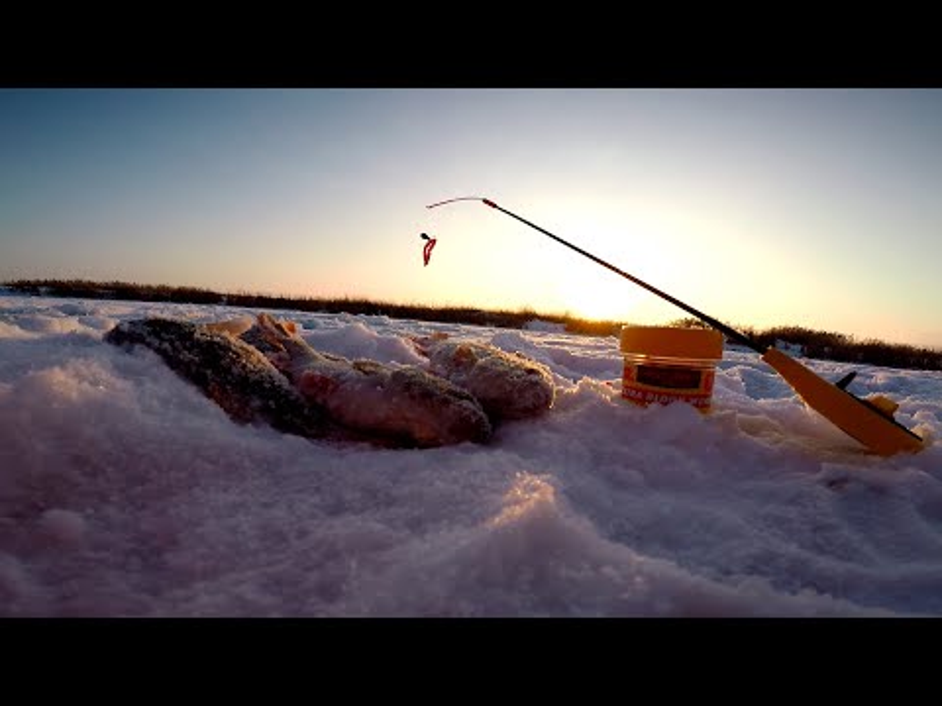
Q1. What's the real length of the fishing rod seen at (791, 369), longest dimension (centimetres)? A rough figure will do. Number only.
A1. 38

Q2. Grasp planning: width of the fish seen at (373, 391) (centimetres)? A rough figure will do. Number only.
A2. 5

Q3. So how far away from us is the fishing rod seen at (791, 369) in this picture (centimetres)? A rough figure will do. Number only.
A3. 47

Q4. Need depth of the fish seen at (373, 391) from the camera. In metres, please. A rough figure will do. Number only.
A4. 0.48

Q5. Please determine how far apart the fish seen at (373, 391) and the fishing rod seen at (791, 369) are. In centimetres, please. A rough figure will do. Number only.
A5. 30

